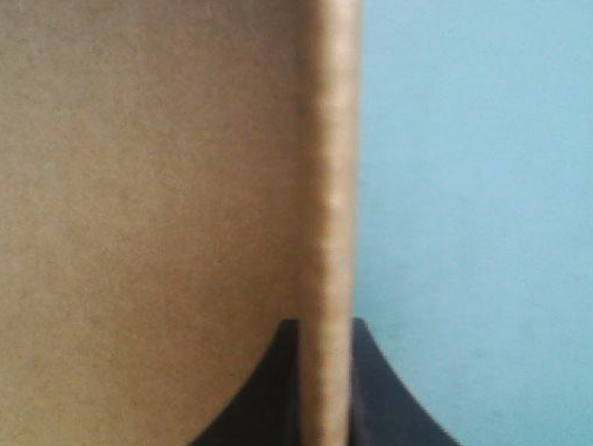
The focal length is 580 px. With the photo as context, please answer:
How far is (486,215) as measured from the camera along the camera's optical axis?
0.268 m

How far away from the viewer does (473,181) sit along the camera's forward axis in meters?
0.269

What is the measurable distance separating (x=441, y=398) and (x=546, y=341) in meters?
0.055

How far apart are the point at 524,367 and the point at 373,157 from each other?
4.64 inches

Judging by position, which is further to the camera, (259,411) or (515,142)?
(515,142)

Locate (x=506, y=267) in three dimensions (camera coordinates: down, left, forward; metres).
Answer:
(0.020, -0.097, 0.267)

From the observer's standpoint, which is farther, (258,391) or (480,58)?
(480,58)

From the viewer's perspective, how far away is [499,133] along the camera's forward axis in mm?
270

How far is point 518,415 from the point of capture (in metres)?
0.264

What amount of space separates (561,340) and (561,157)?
0.085 metres

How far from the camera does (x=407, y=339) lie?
26.5 centimetres

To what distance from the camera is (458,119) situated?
0.270m

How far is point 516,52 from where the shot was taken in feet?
0.894

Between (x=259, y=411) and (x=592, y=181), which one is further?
(x=592, y=181)

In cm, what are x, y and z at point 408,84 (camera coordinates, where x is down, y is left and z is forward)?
(-6.5, -5.3, 27.1)

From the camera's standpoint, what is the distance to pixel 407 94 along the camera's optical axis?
0.271m

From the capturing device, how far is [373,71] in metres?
0.271

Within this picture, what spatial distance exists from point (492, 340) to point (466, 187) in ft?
0.233

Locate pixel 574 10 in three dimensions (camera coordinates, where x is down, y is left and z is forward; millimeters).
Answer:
(-102, -133, 274)

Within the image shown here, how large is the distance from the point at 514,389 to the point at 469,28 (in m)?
0.169
